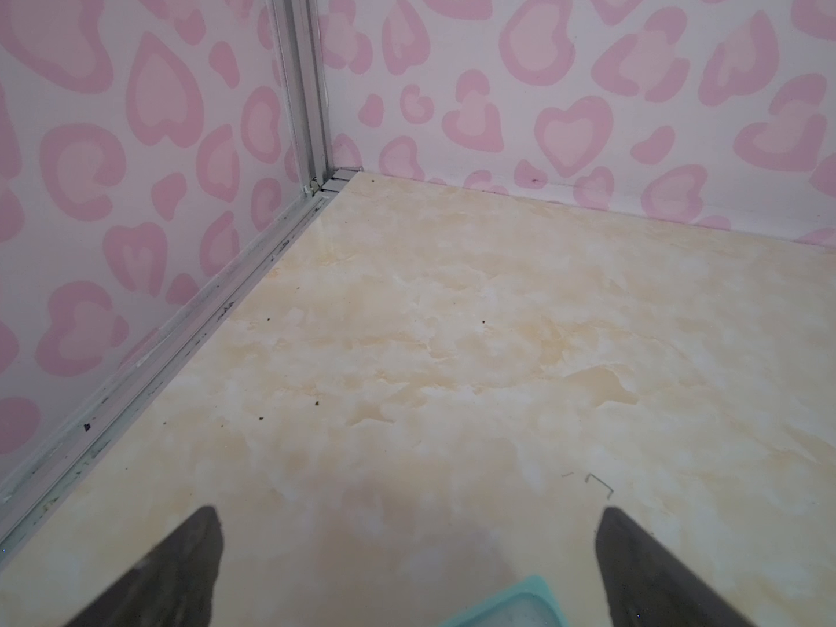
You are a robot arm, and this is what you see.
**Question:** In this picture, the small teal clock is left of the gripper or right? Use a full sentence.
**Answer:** Aligning the TCP with the small teal clock requires a shift to the right.

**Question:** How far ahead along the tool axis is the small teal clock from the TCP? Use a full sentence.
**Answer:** Looking down the gripper's axis, the fingertips are behind the small teal clock by 0.6 inches.

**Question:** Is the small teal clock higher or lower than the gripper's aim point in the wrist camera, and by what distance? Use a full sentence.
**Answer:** The up/down offset of the small teal clock from the tool axis, in the end effector's frame, is 2.8 inches down.

